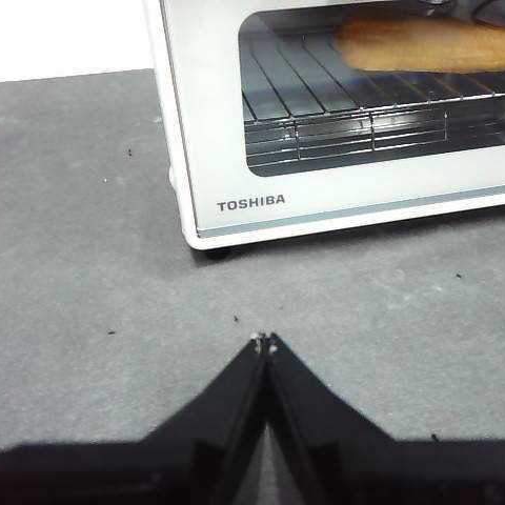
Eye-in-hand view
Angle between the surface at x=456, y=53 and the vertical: 8°
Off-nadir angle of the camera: 52°
